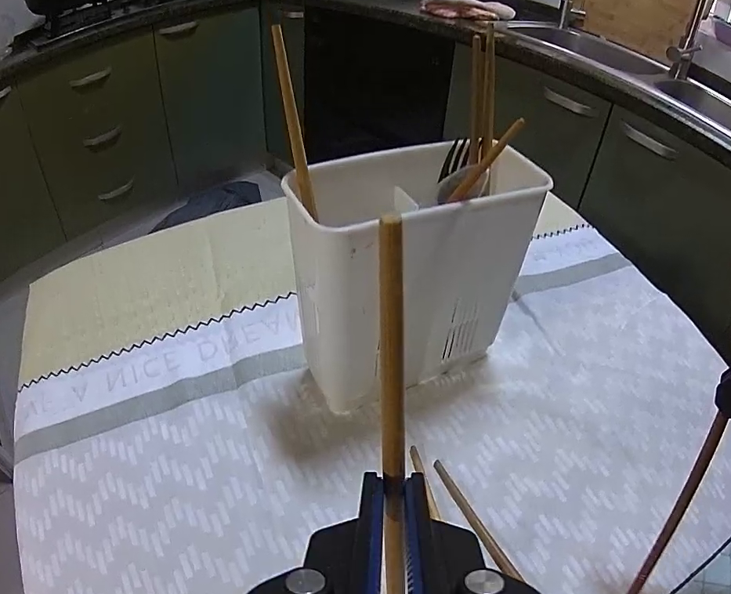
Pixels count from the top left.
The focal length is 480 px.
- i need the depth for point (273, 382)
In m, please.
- ~0.343 meters
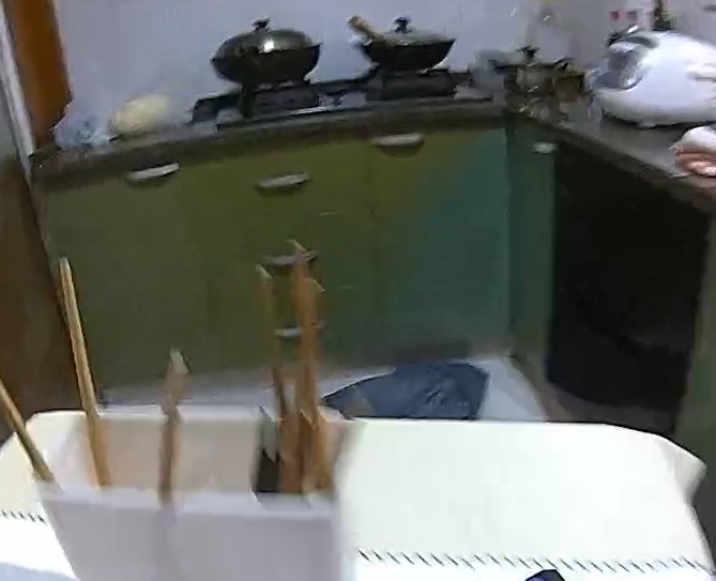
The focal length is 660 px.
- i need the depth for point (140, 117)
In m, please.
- ~1.809 meters
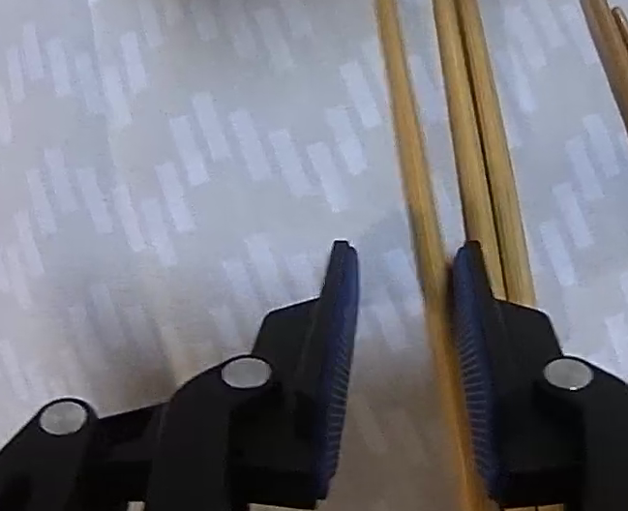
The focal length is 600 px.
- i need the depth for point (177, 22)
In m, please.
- ~0.135 meters
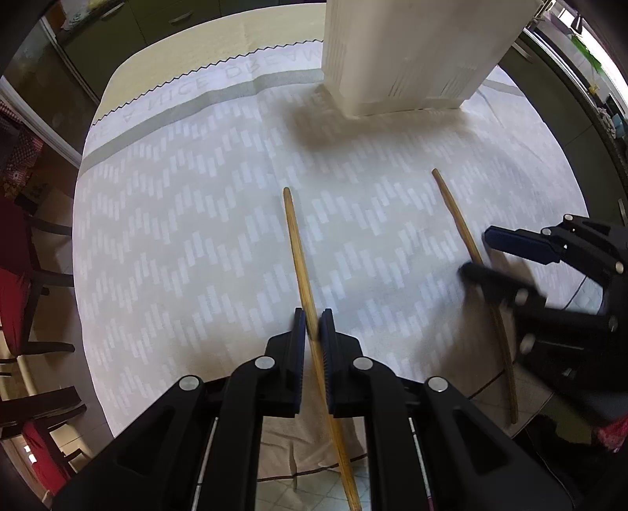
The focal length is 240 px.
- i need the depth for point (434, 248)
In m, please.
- ~0.141 meters
